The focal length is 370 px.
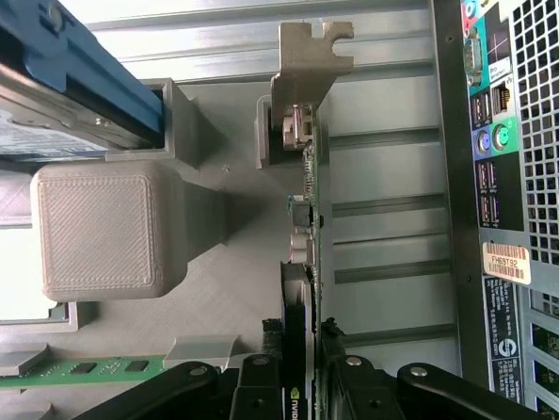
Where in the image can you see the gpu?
(308,223)

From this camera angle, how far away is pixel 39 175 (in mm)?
75

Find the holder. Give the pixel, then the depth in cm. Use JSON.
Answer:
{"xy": [201, 348], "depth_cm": 20.4}

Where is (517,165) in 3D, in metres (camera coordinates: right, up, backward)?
(0.109, 0.020, -0.167)

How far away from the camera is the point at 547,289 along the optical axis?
15.4 centimetres

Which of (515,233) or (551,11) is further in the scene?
(515,233)

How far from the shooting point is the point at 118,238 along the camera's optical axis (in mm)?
74

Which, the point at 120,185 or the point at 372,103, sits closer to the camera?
the point at 120,185

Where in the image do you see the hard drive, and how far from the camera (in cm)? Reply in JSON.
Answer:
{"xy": [57, 83], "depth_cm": 9.5}

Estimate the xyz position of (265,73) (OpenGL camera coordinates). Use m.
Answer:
(-0.008, 0.080, -0.219)

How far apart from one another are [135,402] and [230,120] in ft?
0.538

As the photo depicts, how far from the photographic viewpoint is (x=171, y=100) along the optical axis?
0.577 ft

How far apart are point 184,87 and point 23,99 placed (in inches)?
4.94

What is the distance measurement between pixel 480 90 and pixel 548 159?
0.059 metres

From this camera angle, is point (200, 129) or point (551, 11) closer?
point (551, 11)

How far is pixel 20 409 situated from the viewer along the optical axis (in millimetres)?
211

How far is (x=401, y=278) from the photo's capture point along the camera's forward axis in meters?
0.219

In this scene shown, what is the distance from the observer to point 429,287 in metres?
0.218

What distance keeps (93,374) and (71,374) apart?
12 millimetres

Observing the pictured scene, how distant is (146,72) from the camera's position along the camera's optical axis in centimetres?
22.0
